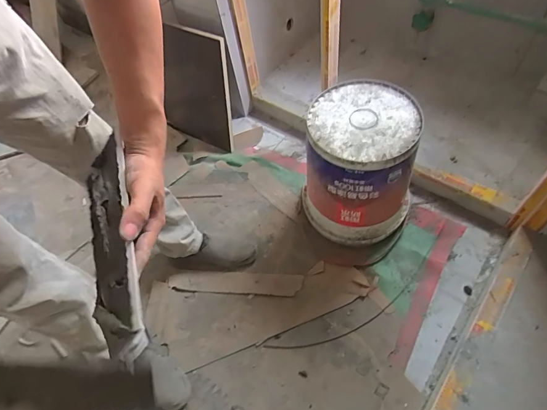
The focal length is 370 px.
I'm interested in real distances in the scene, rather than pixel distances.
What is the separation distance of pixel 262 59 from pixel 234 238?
0.700 meters

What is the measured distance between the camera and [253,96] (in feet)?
4.628

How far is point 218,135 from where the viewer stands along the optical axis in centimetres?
133.2

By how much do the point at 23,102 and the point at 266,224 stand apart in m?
0.718

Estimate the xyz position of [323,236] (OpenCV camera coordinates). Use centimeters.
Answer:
(15.0, 9.4, 108.4)

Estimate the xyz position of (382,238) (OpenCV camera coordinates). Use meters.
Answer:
(0.319, 0.099, 1.056)

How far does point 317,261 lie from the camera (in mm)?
1057

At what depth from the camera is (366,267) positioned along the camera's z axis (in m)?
1.038

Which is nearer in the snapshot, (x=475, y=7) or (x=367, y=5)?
(x=475, y=7)

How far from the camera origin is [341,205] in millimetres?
928

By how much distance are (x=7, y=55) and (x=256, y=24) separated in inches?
36.44

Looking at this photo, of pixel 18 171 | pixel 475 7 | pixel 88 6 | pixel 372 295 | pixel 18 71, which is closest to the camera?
pixel 88 6

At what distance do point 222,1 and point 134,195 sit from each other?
2.796 ft

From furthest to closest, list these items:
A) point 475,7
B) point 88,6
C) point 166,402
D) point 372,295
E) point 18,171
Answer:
1. point 18,171
2. point 475,7
3. point 372,295
4. point 166,402
5. point 88,6

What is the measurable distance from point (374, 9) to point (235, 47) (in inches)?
25.73

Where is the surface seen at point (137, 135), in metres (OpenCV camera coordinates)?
(-0.181, -0.093, 0.500)

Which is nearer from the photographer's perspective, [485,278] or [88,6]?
[88,6]

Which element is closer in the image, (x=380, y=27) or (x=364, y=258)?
(x=364, y=258)

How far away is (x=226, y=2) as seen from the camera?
3.588 ft

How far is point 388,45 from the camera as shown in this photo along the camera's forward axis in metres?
1.444

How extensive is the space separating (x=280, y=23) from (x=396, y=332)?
112.9 cm

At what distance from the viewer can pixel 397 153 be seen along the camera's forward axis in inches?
31.36
